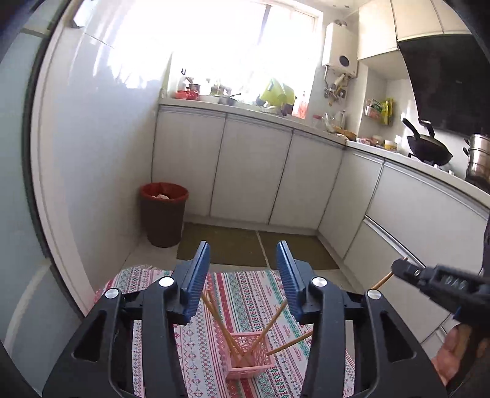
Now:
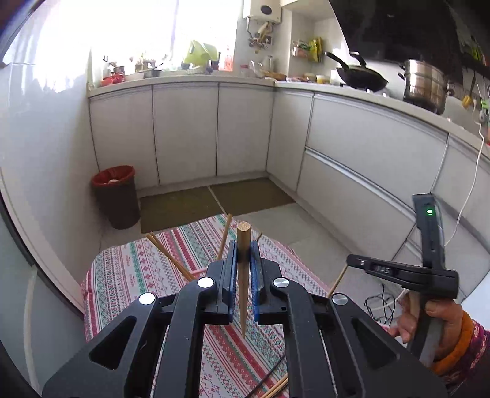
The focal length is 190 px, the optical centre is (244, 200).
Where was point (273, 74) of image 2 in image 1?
[344, 132]
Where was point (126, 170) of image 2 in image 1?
[179, 190]
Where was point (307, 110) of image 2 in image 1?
[372, 176]
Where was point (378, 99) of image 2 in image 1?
[443, 176]
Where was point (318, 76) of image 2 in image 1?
[387, 142]
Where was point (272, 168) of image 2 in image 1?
[324, 229]
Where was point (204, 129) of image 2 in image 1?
[268, 172]
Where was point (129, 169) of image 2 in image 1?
[183, 191]
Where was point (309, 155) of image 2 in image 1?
[366, 225]
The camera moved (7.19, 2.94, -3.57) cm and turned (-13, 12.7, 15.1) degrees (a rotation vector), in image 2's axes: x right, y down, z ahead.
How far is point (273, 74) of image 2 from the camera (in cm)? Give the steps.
Match in image 1: (344, 132)
Lens distortion: too large to triangulate
Depth by eye ≈ 123.1 cm
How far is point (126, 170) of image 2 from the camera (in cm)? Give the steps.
Match in image 1: (179, 190)
Lens distortion: too large to triangulate
Depth by eye ≈ 91.8 cm
